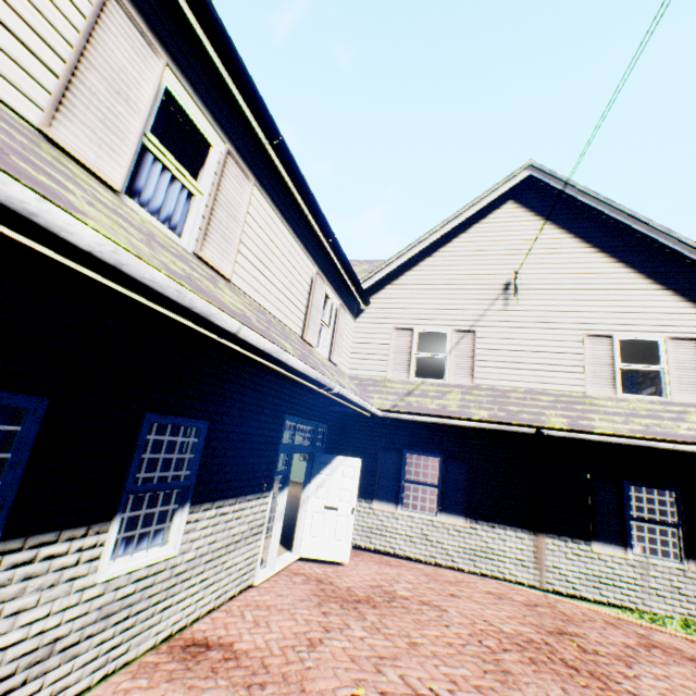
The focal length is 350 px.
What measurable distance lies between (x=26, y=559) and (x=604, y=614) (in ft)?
30.2

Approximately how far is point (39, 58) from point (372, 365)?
8.79 meters

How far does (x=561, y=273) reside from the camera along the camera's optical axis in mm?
9664

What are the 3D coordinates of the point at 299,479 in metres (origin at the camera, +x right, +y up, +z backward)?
(-2.80, -7.59, -20.16)

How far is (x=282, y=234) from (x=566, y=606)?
9175 millimetres

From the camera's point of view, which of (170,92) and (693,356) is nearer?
(170,92)

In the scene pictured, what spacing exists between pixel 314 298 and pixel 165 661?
603 cm

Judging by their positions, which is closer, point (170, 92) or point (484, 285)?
point (170, 92)

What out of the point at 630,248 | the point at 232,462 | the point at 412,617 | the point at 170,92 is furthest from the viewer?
the point at 630,248

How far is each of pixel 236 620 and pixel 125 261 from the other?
531cm

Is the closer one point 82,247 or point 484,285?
point 82,247

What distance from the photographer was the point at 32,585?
279 cm

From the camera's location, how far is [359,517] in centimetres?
930

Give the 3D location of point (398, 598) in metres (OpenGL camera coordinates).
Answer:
(0.92, -4.57, -6.35)

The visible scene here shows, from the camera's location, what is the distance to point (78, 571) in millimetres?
3141

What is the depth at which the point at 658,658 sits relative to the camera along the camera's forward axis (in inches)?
206

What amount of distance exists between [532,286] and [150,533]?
10220mm

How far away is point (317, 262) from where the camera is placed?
7898mm

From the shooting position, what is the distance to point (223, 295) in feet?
11.7

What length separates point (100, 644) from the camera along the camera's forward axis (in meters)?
3.38

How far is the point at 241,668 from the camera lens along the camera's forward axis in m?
3.92

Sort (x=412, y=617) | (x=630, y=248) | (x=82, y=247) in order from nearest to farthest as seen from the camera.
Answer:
1. (x=82, y=247)
2. (x=412, y=617)
3. (x=630, y=248)

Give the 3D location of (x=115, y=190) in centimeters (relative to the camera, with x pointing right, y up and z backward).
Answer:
(-219, 148, -329)
